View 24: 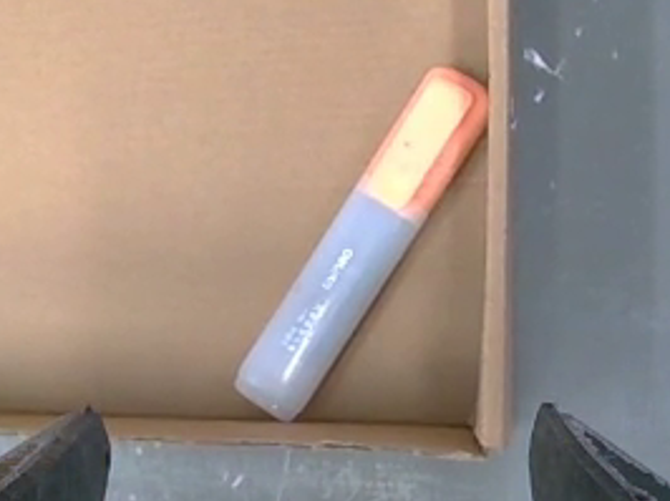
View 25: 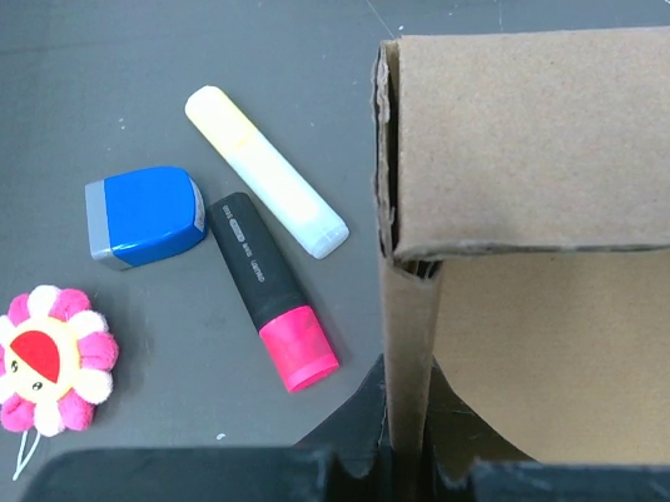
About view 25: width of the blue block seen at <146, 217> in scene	0.055 m
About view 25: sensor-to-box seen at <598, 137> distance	0.070 m
